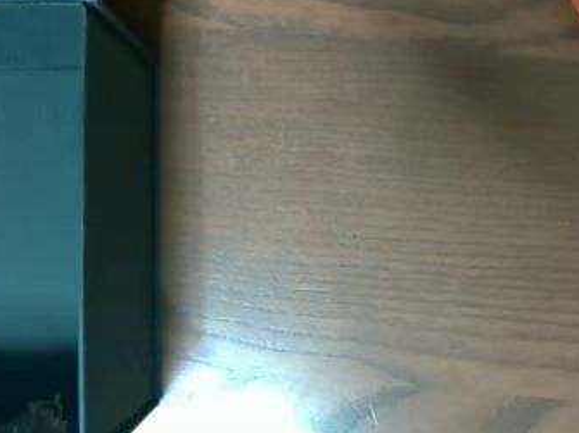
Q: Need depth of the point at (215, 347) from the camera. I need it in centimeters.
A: 29.5 cm.
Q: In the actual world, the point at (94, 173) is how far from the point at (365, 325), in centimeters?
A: 15.1 cm.
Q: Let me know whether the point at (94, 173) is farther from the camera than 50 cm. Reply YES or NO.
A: NO.
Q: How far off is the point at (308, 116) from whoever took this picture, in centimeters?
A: 29.7 cm.
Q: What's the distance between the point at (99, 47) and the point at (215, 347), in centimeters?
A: 15.4 cm.
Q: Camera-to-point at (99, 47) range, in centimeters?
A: 23.8 cm.
